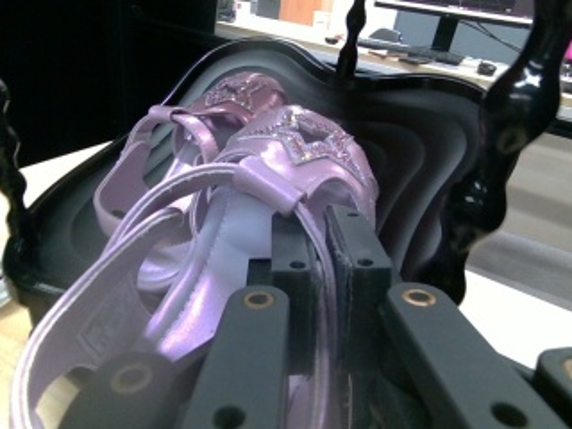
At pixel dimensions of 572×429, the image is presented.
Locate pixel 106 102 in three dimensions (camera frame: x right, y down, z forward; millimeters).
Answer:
(-741, -461, 1585)

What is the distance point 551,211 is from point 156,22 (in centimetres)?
156.7

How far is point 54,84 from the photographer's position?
54.92 inches

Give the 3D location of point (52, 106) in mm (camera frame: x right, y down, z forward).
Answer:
(-862, -400, 1412)

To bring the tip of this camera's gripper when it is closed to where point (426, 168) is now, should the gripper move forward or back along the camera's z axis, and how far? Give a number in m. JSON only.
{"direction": "forward", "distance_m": 0.159}

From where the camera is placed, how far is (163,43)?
1409mm

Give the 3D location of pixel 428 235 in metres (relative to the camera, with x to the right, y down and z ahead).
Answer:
(0.086, 0.012, 0.237)

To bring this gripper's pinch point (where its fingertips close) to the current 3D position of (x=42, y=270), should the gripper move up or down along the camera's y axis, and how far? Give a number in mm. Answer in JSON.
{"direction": "down", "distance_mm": 28}

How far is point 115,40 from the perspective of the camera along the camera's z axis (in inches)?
57.40

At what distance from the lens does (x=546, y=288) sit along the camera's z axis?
1.393 metres

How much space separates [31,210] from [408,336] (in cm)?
27.7

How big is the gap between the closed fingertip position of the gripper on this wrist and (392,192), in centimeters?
16.6

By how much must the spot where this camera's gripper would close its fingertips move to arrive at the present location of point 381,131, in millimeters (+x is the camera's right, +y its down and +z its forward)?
(67, -71, 188)

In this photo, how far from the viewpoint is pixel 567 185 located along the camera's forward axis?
4.343 feet

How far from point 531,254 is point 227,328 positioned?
1.715 m

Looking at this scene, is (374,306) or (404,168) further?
(404,168)

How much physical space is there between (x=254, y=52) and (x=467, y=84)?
189 millimetres

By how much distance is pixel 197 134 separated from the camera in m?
0.211

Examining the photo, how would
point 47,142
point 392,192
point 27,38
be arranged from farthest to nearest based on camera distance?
point 47,142, point 27,38, point 392,192

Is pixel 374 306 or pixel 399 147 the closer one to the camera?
pixel 374 306

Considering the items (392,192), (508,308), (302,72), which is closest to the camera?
(392,192)

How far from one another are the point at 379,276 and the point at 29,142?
5.373ft

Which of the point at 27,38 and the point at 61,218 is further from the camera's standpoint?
the point at 27,38

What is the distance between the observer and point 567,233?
138.6 cm

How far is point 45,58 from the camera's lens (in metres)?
1.337

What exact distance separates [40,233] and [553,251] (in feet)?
5.451

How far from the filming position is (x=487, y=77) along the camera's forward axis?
1.272 m
